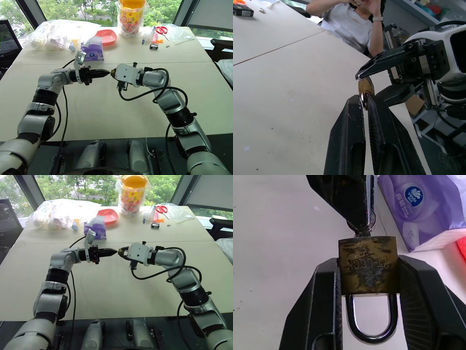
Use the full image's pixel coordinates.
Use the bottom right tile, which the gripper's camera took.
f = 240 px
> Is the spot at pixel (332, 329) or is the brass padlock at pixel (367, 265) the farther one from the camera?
the brass padlock at pixel (367, 265)
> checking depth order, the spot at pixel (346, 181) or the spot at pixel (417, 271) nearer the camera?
the spot at pixel (417, 271)
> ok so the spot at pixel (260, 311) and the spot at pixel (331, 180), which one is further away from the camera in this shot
the spot at pixel (260, 311)
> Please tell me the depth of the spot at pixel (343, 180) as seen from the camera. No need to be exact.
about 108 millimeters
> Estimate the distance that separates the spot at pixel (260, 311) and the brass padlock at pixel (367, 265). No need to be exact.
about 119 millimeters
